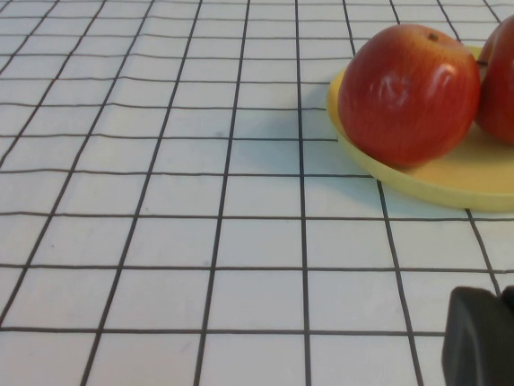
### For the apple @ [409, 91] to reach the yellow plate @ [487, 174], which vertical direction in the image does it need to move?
down

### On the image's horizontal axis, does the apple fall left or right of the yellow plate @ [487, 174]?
left

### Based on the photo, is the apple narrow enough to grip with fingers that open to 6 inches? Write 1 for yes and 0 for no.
1

